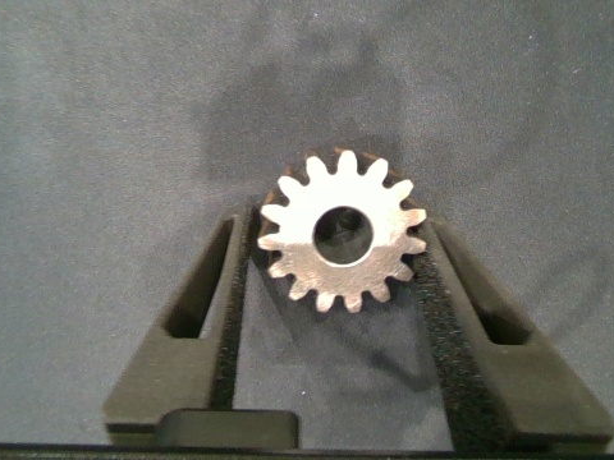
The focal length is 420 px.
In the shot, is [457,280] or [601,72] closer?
[457,280]

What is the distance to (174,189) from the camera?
124mm

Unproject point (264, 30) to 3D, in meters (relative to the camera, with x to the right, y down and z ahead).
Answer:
(-0.012, -0.055, 0.114)

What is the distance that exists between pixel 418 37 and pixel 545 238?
7.3 centimetres

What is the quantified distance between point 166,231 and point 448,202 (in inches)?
3.42

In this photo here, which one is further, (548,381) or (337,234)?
(337,234)

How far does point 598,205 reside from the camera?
0.426 ft

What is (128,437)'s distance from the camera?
63mm

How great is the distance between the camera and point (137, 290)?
13.3 cm

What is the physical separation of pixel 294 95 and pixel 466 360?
82mm

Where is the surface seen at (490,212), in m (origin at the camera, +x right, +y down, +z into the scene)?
(0.056, -0.005, 0.129)

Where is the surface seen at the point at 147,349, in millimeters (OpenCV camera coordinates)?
(-28, 21, 73)

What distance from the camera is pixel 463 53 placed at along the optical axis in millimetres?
117

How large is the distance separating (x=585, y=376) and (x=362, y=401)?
7.8 cm

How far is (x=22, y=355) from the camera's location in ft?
0.451

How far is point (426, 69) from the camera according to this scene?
0.118 meters

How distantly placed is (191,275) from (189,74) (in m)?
0.061

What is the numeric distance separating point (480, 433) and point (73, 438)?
14.3cm

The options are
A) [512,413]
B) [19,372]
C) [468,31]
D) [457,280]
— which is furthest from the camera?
[19,372]

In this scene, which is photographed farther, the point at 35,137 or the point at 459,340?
the point at 35,137

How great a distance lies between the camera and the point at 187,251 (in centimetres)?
13.0

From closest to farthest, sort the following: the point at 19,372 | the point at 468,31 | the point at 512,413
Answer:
the point at 512,413
the point at 468,31
the point at 19,372

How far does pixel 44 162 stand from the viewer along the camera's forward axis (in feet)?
0.398
